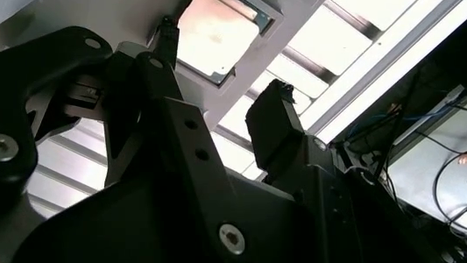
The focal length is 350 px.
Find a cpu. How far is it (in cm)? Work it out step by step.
Pixel: (217, 36)
Endpoints: (183, 14), (239, 59)
Apparent size = √((239 - 183)² + (59 - 14)²) = 72 px
Actual size ≈ 4.3 cm
Depth = focal length × actual size / apparent size = 350 × 4.3 / 72 = 20.9 cm
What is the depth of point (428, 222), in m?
1.476
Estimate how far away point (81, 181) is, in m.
0.301
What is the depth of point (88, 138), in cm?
27.7
